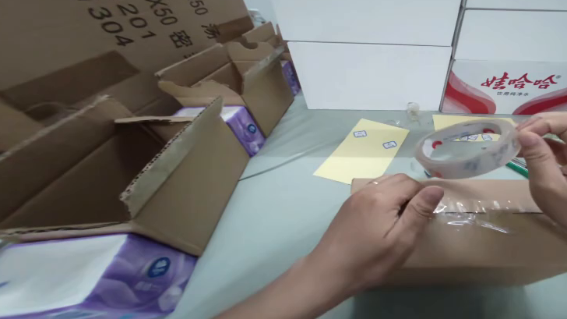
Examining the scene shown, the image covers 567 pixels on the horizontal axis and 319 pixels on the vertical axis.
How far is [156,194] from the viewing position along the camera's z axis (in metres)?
0.35

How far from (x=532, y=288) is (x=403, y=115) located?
47.1 centimetres

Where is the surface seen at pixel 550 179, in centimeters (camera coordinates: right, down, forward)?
(16.9, 2.5, 11.6)

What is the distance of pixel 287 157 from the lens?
1.772ft

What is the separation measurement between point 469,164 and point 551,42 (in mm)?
489

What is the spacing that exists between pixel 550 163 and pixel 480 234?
11.2 centimetres

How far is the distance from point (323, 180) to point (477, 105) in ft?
1.44

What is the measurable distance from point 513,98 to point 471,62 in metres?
0.18

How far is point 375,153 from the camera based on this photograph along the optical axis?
48.1 cm

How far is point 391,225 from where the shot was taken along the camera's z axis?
168mm

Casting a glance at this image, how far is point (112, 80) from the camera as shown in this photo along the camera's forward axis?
1.684 feet

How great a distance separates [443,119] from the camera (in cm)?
51.7

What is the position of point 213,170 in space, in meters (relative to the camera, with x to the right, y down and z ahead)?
(-0.089, 0.017, 0.442)

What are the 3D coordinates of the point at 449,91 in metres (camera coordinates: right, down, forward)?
(0.363, -0.201, 0.470)

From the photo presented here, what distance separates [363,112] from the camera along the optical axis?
615mm

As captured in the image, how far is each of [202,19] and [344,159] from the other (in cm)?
49.4

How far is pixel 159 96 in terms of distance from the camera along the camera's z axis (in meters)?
0.55

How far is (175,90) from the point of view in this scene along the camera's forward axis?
495 millimetres
